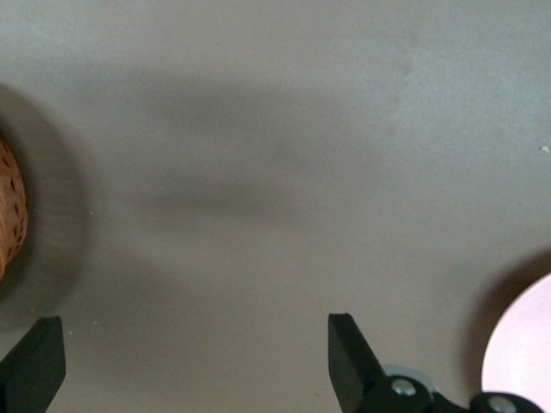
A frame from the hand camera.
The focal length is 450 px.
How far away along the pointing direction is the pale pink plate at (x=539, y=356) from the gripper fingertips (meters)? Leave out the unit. 0.142
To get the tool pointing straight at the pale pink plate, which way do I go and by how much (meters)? right by 0.236, down by 0.098
